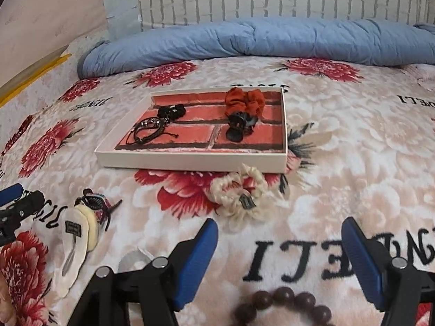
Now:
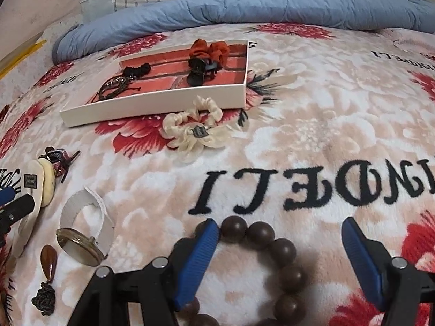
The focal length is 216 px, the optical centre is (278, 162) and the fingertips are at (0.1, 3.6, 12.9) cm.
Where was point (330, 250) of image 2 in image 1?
[356, 311]
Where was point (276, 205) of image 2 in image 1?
[316, 275]
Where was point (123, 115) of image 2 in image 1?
[164, 168]
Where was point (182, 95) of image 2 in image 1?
[226, 159]
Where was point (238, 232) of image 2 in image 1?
[287, 299]
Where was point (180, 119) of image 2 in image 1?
[225, 183]
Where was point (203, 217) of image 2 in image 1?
[256, 283]
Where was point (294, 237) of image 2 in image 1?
[329, 302]
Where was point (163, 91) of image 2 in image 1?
[208, 153]
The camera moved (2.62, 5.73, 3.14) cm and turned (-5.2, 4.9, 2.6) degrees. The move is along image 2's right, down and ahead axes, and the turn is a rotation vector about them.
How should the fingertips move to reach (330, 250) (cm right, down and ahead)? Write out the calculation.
Match in image 1: (356, 311)
Lens distortion: too large to triangulate
Depth: about 13.9 cm
Right of the camera: about 3.6 cm
Down from the camera: about 6.2 cm
Offset = (right, down, depth) - fingertips = (3.6, 6.2, 13.9) - (0.1, 3.6, 12.9) = (3.5, 2.6, 1.0) cm
Between the fingers? no
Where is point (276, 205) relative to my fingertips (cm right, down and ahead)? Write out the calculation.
Match in image 1: (316, 275)
Lens distortion: too large to triangulate
Depth: about 16.8 cm
Right of the camera = (x - centre x) * depth / focal length = (276 - 278) * 16.8 / 216 = -0.2 cm
Down from the camera = (y - centre y) * depth / focal length = (205 - 162) * 16.8 / 216 = 3.3 cm
Offset = (right, down, depth) - fingertips = (-0.2, 3.3, 16.8) - (0.1, 3.6, 12.9) = (-0.3, -0.3, 3.9) cm
Between the fingers? no
